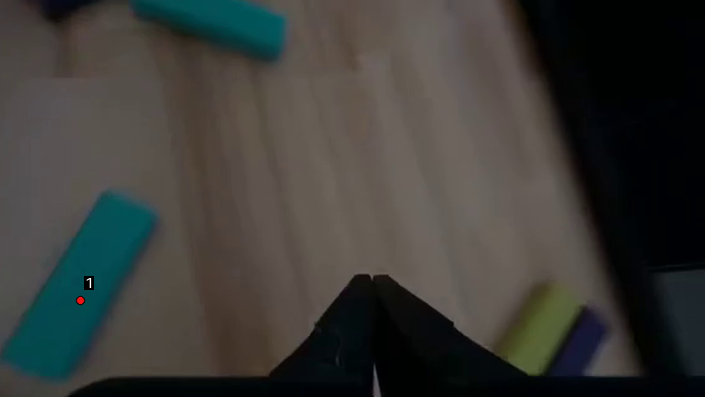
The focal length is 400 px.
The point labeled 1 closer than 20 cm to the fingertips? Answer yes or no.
yes

